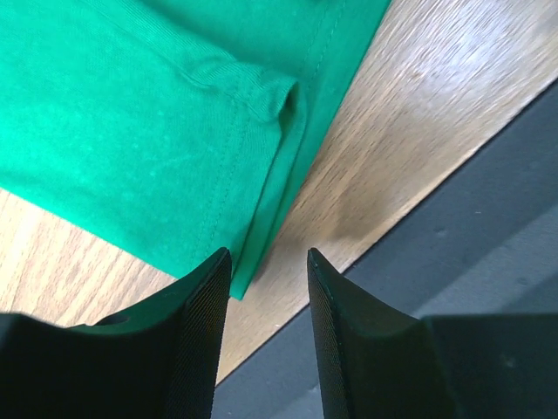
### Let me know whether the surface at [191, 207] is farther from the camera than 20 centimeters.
No

